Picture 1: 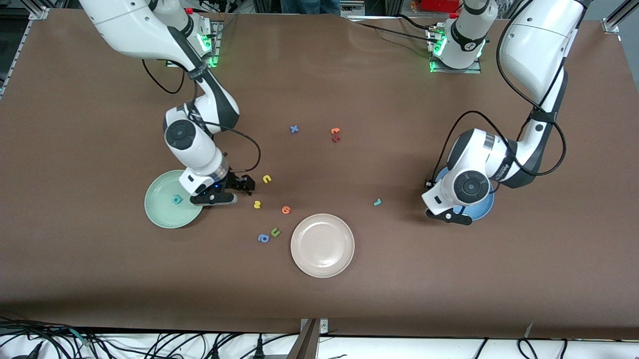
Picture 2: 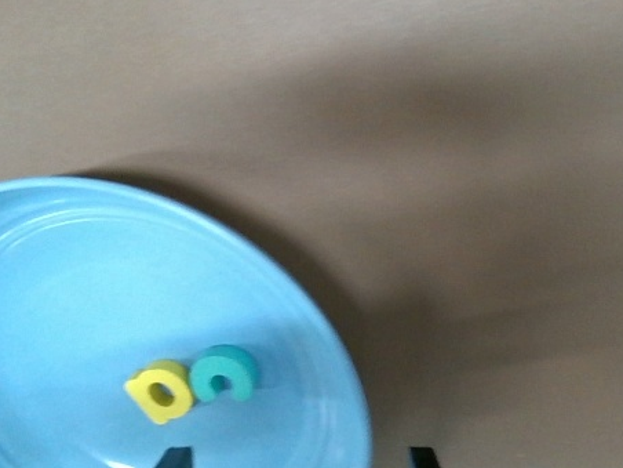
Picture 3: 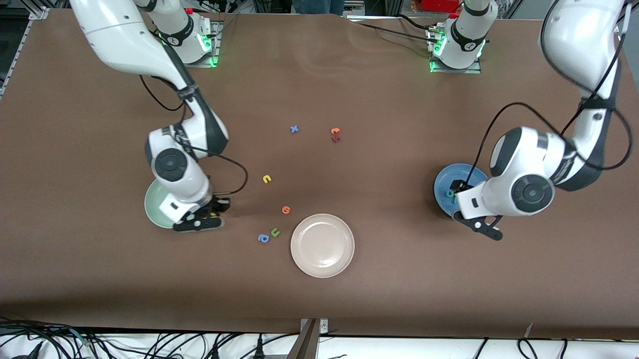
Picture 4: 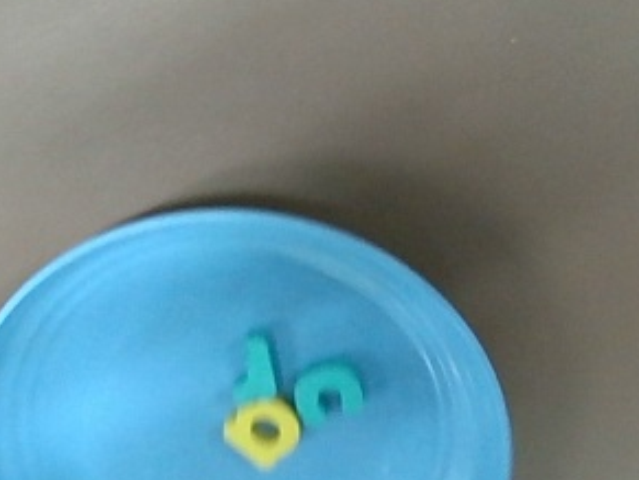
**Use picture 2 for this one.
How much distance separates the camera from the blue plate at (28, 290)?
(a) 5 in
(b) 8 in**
b

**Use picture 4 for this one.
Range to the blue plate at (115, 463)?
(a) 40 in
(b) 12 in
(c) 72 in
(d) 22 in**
b

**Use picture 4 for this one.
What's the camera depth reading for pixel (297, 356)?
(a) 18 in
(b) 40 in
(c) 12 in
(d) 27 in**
c

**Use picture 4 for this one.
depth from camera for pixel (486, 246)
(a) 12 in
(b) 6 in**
a

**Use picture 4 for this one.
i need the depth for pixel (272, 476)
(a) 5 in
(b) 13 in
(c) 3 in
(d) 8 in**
b

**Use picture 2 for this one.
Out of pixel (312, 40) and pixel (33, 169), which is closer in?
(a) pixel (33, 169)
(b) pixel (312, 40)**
b

